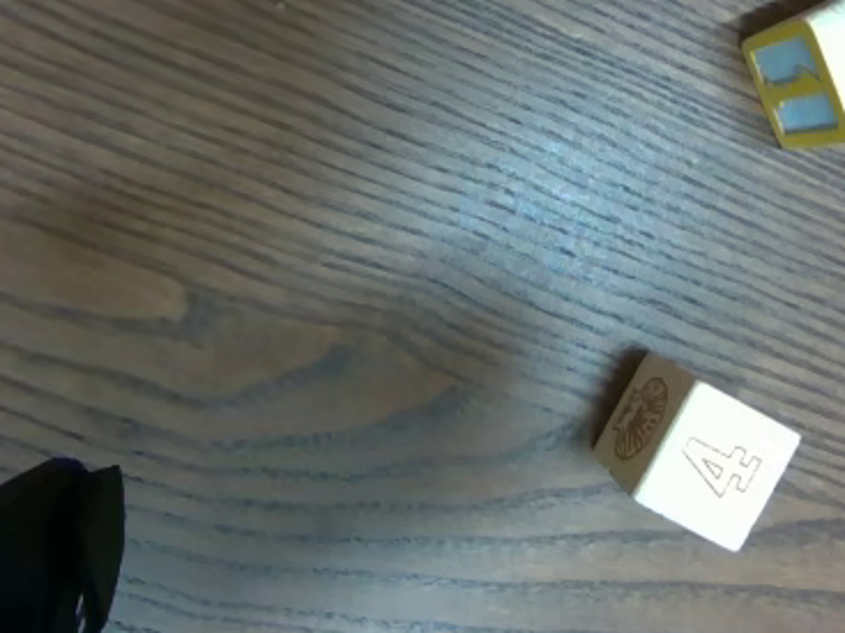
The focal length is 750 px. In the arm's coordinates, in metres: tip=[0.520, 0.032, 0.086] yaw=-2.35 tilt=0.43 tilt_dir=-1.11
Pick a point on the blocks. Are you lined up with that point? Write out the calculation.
Blocks: at (698, 452)
Spot straight below the gripper: (403, 362)
Offset right in the picture ≈ 0.062 m
Offset up in the picture ≈ -0.015 m
Picture right, in the arm's axes = (cos(yaw), sin(yaw)) = (cos(-2.35), sin(-2.35)) = (-0.703, -0.711)
Picture up, in the arm's axes = (-sin(yaw), cos(yaw)) = (0.711, -0.703)
Move = offset right * picture right + offset up * picture up = 0.062 * (-0.703, -0.711) + (-0.015) * (0.711, -0.703) = (-0.054, -0.034) m
Target = tip + move = (0.520, 0.032) + (-0.054, -0.034) = (0.466, -0.002) m
Distance to move = sqrt((-0.054)^2 + (-0.034)^2) = 0.064 m
Lined up (within 0.02 m)? 0.064 >= 0.02, so no
